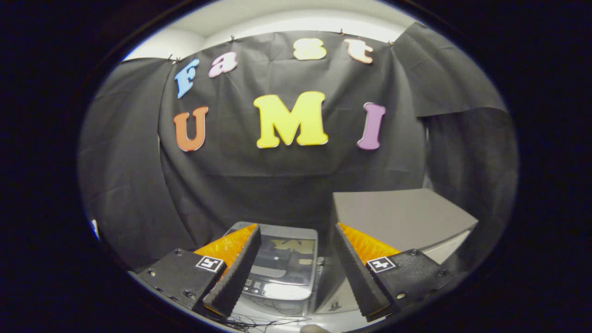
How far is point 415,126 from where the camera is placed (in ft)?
2.027

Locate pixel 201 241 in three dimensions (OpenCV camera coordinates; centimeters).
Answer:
(-82.1, 69.9, 87.7)

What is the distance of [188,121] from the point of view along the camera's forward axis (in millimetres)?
711

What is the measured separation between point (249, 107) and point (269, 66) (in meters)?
0.302

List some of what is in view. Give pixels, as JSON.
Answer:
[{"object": "small top-loading washing machine", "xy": [280, 273]}, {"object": "grey box-like cabinet", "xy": [398, 217]}, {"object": "control panel", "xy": [261, 287]}]

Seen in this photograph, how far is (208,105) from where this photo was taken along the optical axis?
2.257 feet

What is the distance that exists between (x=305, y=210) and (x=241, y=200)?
392 mm

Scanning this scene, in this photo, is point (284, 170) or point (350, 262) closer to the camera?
point (350, 262)

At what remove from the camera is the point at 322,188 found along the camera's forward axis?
81.3cm

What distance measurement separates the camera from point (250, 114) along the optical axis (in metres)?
0.703

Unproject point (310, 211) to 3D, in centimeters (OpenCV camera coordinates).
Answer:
(6.2, 29.9, 85.3)

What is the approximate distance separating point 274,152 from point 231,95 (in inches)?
17.82

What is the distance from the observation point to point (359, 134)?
2.380 ft

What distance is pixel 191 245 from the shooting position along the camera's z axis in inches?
31.37

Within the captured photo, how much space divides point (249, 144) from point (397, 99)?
90.6 centimetres

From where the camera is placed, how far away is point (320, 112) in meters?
0.691

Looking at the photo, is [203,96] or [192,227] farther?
[192,227]

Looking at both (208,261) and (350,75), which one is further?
(350,75)
